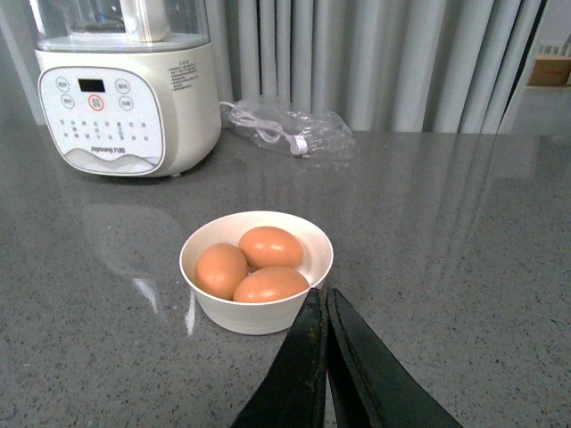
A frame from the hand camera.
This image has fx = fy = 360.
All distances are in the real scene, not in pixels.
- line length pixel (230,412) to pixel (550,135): 30.4 inches
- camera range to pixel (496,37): 23.3 inches
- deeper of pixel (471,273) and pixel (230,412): pixel (471,273)
